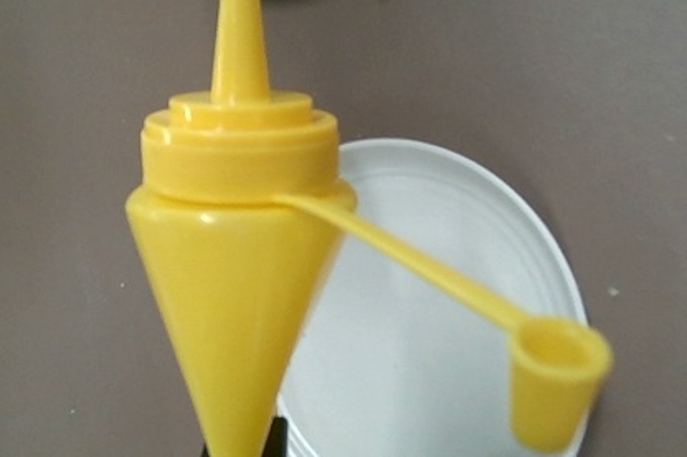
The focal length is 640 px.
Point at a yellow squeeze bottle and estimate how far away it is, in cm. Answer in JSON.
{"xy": [236, 261], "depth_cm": 11.4}
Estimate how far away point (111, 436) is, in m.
0.444
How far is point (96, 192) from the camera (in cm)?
48.0
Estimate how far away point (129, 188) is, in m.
0.458
